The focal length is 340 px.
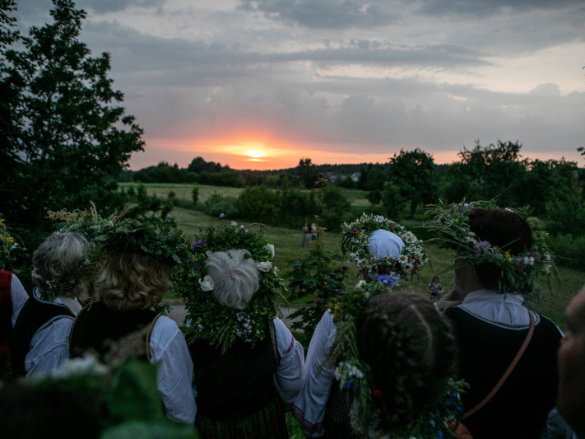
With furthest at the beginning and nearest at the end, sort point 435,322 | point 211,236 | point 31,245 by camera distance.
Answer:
1. point 31,245
2. point 211,236
3. point 435,322

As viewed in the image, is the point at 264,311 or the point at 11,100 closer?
the point at 264,311

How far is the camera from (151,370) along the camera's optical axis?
599 millimetres

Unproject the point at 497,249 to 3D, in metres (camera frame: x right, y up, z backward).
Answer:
(1.38, -0.20, -2.23)

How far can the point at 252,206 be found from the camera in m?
30.5

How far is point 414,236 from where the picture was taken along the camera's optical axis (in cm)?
364

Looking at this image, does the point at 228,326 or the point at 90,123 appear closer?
the point at 228,326

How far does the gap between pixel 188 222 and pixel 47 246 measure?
25802mm

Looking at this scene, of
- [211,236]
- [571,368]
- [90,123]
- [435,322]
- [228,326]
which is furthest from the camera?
[90,123]

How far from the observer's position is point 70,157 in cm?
713

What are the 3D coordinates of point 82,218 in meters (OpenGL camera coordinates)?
(-2.05, 0.01, -3.36)

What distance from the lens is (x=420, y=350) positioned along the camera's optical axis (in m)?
1.47

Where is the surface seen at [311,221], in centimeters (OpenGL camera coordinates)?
(159, -20, -2784)

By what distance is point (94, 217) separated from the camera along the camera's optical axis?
3.28 m

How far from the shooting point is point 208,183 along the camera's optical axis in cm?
7017

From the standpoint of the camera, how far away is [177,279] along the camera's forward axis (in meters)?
2.69

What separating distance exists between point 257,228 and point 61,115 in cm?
657

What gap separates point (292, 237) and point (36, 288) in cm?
2029

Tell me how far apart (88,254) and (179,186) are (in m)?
57.4

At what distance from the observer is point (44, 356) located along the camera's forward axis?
8.06ft

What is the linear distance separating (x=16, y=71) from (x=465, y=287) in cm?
820

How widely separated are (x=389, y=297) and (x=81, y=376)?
1.34 metres

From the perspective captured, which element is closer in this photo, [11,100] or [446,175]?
[11,100]
